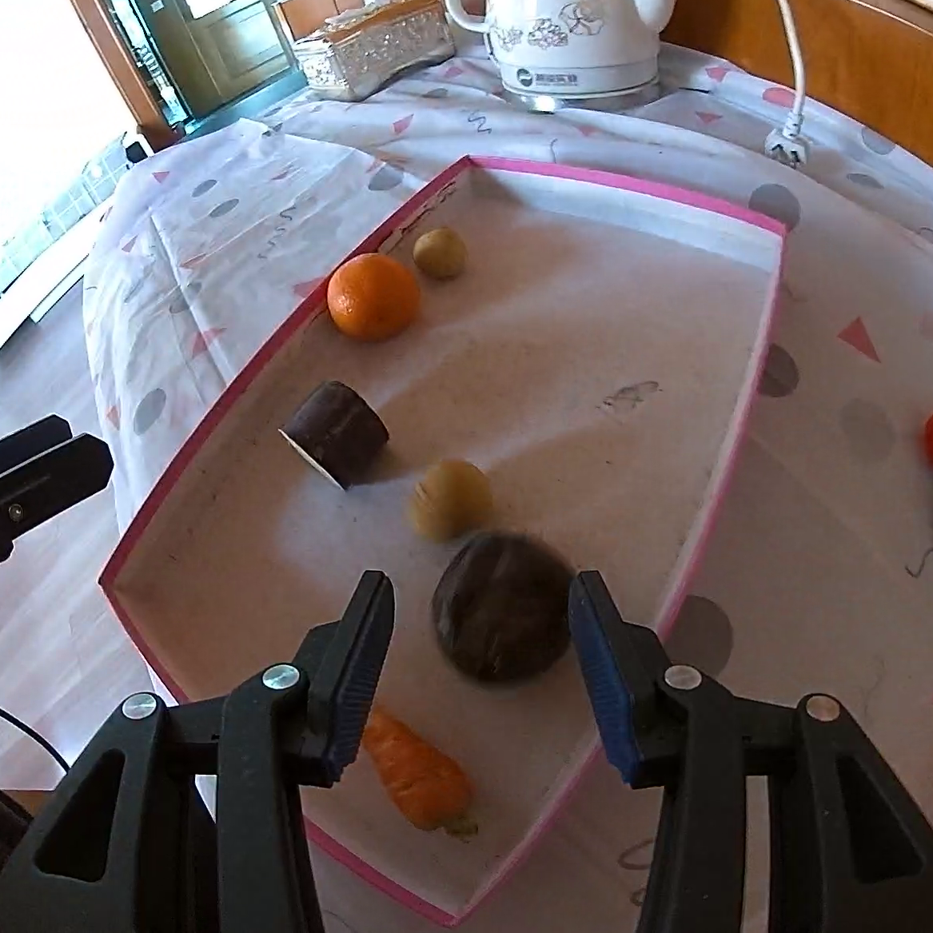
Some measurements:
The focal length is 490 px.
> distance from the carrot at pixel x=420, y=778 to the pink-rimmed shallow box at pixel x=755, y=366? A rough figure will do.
I get 17 centimetres.
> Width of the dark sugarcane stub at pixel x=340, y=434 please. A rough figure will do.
Somewhere near 3 centimetres.
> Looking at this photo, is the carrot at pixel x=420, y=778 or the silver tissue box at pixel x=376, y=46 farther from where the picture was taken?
Probably the silver tissue box.
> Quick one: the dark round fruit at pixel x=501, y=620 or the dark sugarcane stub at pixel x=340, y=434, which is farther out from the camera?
The more distant is the dark sugarcane stub.
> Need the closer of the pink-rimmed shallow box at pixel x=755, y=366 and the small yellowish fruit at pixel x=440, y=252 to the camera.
Going with the pink-rimmed shallow box.
